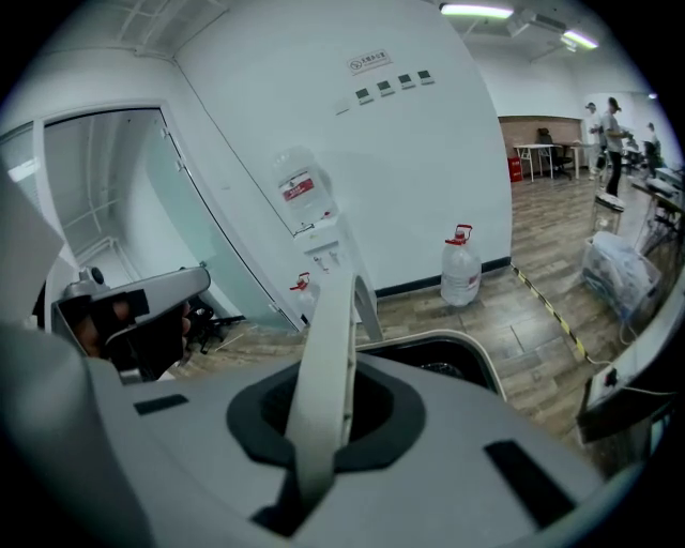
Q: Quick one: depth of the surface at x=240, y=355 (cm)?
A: Close to 152.2 cm.
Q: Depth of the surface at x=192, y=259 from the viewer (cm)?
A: It's 164.0 cm away.
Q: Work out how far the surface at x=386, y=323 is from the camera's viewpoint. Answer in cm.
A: 114.6 cm or so.
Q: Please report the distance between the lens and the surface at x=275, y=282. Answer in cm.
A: It's 129.4 cm away.
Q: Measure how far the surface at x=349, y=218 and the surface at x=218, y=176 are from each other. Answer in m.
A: 1.019 m
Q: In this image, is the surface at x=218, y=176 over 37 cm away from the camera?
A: yes
